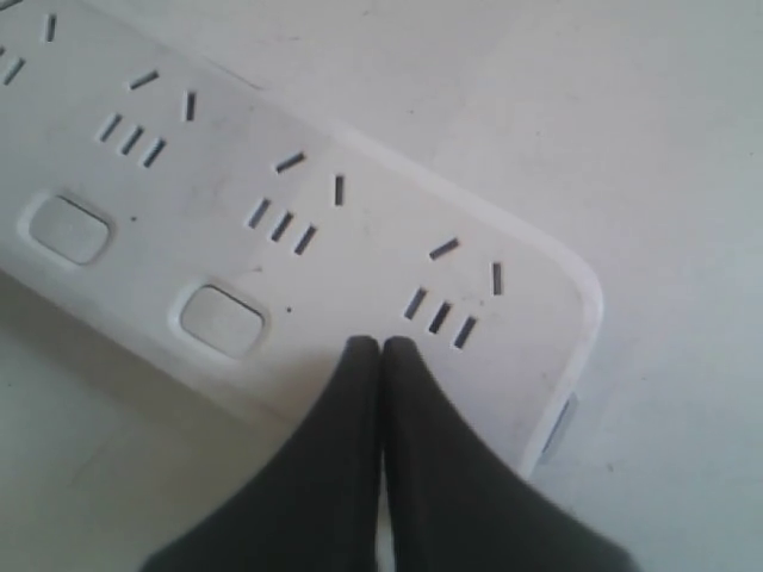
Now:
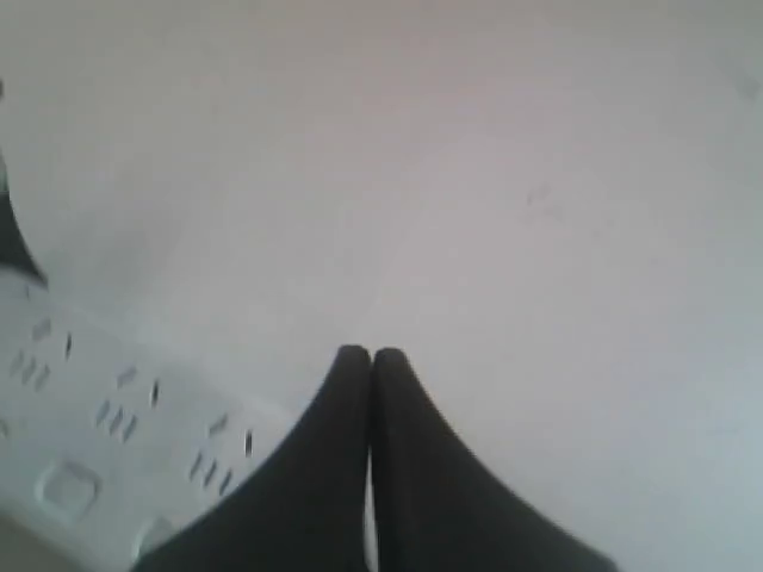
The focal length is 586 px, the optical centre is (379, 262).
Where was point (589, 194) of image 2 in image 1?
out of view
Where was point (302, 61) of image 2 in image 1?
out of view
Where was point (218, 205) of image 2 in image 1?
out of view
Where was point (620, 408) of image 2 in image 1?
out of view
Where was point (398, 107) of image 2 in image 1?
out of view
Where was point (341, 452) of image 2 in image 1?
on the gripper
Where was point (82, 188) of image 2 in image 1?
out of view
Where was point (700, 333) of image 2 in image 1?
out of view
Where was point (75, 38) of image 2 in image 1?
out of view
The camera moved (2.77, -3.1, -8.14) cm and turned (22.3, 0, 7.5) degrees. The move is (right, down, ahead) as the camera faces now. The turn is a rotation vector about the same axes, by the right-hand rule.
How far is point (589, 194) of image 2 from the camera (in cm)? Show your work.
Same point in image 1: out of view, so can't triangulate
Depth ≈ 35.2 cm
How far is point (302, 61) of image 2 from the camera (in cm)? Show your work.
Same point in image 1: out of view, so can't triangulate
Depth ≈ 41.4 cm
